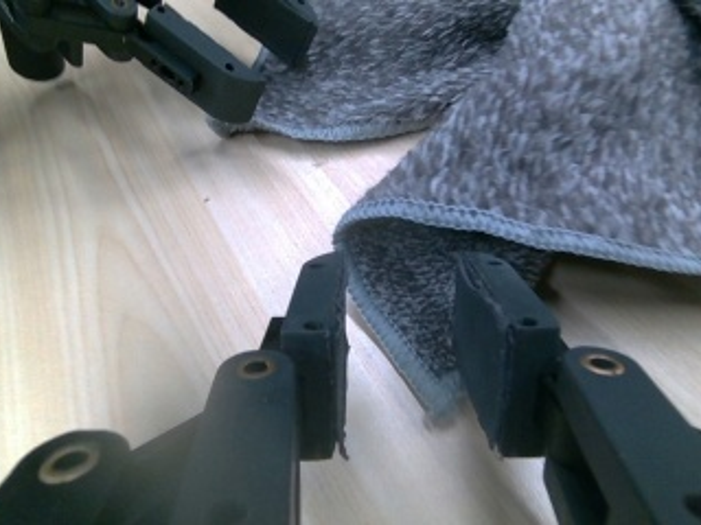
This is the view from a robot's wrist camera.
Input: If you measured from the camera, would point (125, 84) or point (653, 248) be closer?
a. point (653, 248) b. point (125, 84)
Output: a
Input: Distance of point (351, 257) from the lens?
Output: 4 inches
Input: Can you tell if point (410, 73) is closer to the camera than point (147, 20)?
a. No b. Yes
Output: a
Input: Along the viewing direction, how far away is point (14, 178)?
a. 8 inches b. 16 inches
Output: a
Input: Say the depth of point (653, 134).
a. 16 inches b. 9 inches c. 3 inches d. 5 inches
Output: d
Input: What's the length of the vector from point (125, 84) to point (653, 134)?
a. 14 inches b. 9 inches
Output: b
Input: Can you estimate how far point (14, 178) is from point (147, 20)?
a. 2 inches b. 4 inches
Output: b
